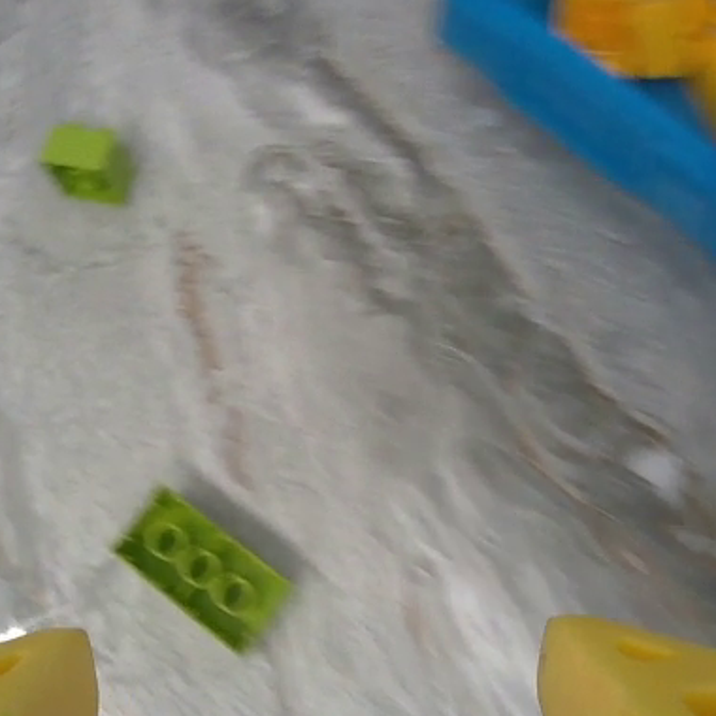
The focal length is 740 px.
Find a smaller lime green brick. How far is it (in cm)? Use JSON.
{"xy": [85, 159], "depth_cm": 32.3}
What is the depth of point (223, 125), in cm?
35.9
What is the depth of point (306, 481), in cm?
29.9
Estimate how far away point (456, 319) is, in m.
0.316
